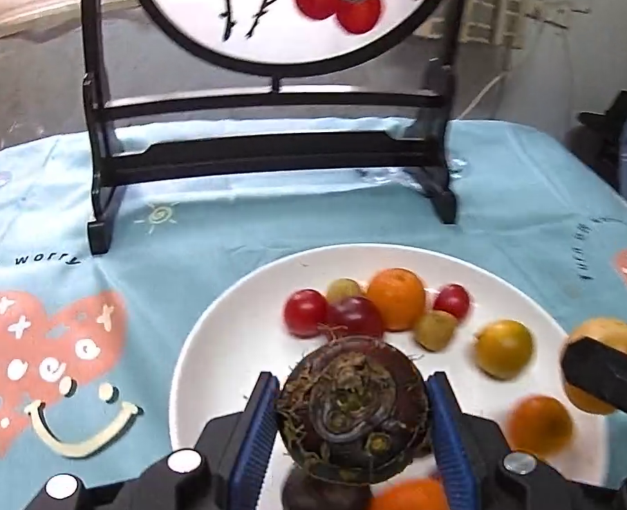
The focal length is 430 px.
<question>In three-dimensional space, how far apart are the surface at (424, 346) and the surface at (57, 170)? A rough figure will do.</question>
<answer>0.47 m</answer>
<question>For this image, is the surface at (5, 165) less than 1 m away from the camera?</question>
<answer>yes</answer>
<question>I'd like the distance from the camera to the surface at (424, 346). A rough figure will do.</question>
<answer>0.28 m</answer>
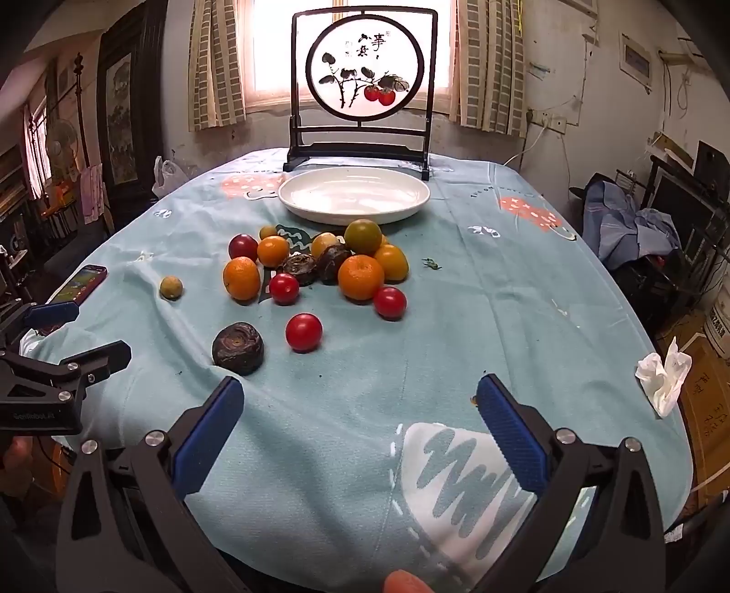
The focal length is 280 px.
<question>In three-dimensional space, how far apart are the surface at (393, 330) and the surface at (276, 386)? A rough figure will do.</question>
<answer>0.11 m</answer>
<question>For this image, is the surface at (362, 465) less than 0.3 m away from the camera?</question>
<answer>yes</answer>
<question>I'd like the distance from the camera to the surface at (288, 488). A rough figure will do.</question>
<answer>0.13 m</answer>
